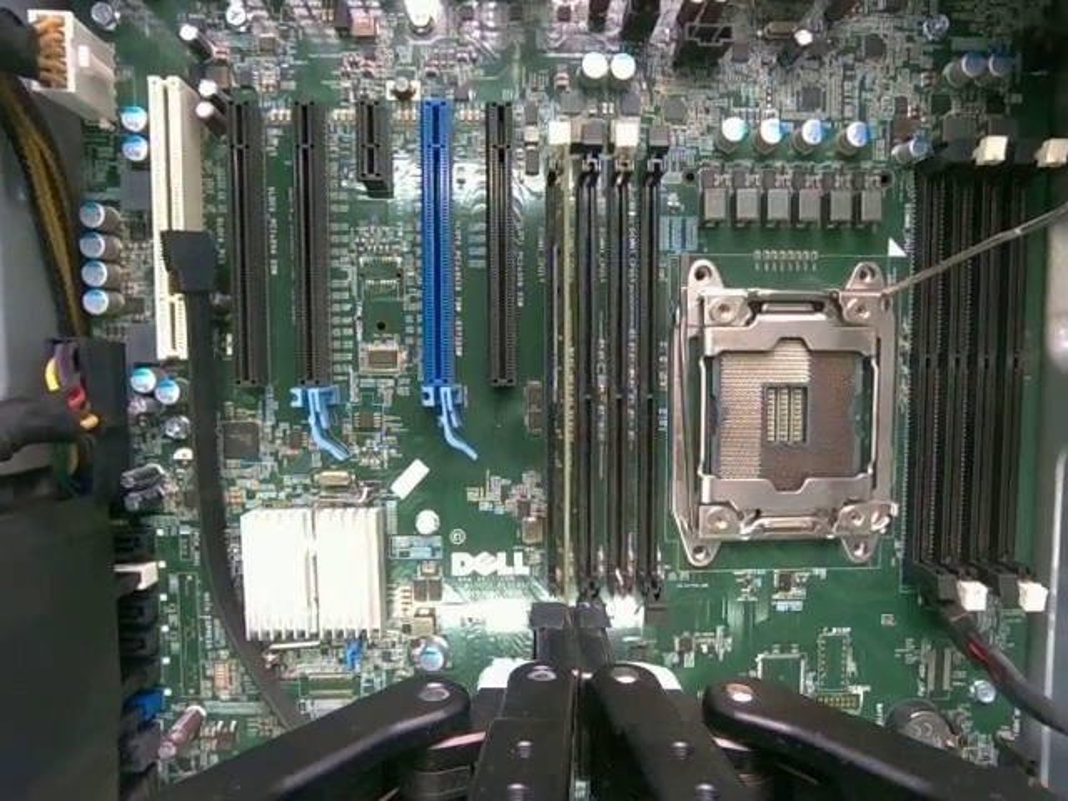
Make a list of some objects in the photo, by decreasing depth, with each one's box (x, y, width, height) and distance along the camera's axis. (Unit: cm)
1. black expansion slot: [906, 164, 124, 440]; 22.3 cm
2. black memory slot: [634, 159, 28, 445]; 22.1 cm
3. black memory slot: [604, 159, 28, 435]; 22.1 cm
4. black memory slot: [991, 180, 37, 382]; 22.0 cm
5. green computer motherboard: [87, 0, 959, 781]; 21.8 cm
6. black memory slot: [574, 155, 25, 446]; 21.7 cm
7. black memory slot: [292, 102, 38, 283]; 21.2 cm
8. blue expansion slot: [421, 98, 56, 361]; 20.9 cm
9. black expansion slot: [484, 102, 33, 285]; 20.8 cm
10. black cable: [938, 602, 130, 132]; 20.8 cm
11. black expansion slot: [227, 100, 43, 289]; 20.6 cm
12. black expansion slot: [355, 98, 39, 101]; 20.5 cm
13. black cable: [162, 232, 143, 497]; 19.4 cm

